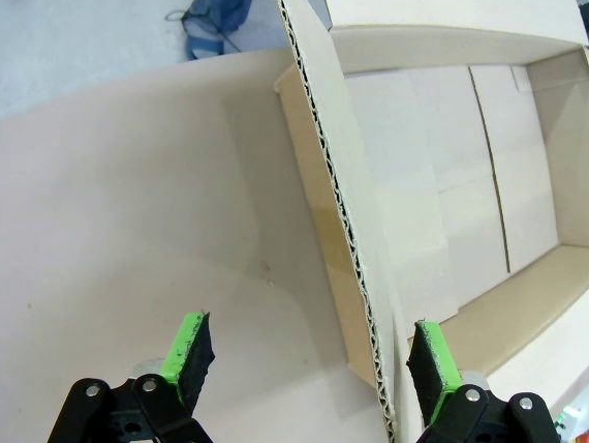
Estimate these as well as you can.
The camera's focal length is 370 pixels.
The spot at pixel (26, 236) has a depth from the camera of 23.2 cm.
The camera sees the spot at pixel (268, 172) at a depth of 29.3 cm.
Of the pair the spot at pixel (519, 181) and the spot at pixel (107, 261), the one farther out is the spot at pixel (519, 181).
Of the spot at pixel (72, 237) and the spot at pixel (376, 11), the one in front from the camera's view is the spot at pixel (376, 11).
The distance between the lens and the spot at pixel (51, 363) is 23.7 cm.
